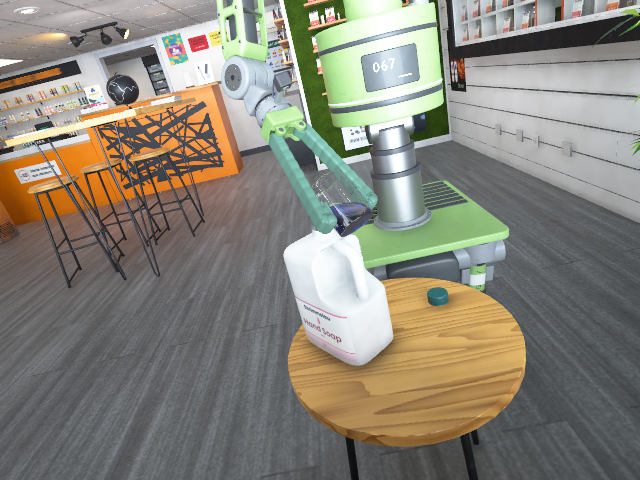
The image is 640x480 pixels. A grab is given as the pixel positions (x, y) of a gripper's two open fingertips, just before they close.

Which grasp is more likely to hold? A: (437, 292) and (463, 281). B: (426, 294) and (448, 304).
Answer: B

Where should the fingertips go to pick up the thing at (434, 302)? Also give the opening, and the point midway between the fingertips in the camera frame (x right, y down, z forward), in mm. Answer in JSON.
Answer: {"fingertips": [[423, 300], [453, 297]], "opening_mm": 67, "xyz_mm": [274, 137, 899]}

